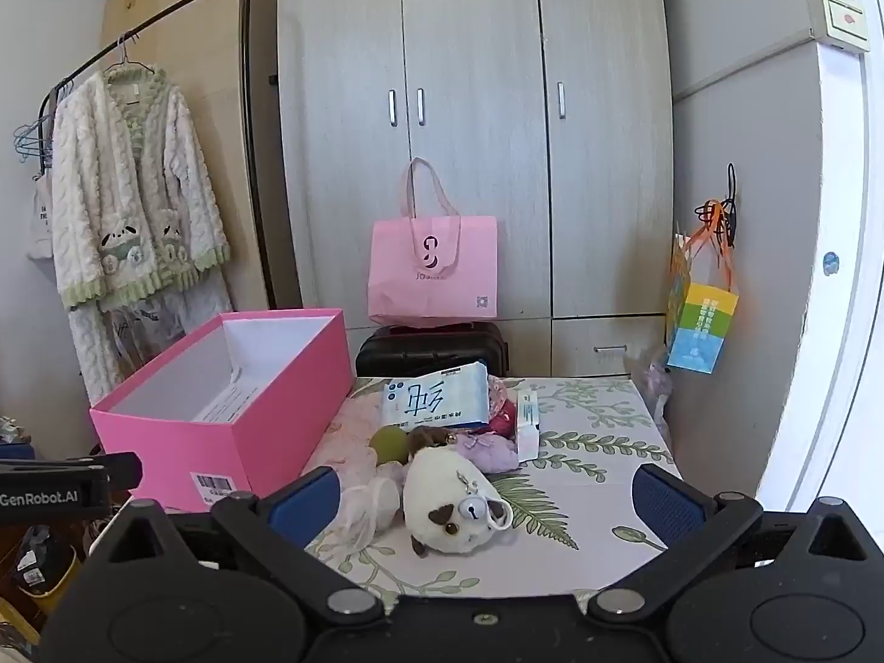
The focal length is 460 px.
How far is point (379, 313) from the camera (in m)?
1.076
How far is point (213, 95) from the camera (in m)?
1.034
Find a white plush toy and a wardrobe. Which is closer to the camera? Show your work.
White plush toy: pixel (453, 503), depth ≈ 32.2 cm
Wardrobe: pixel (478, 118), depth ≈ 102.4 cm
Comparison: 32.2 < 102.4
Answer: white plush toy
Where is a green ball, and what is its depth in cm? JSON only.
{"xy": [389, 445], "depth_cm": 42.8}
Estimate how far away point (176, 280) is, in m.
1.037
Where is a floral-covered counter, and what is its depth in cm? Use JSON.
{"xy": [600, 472], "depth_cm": 42.8}
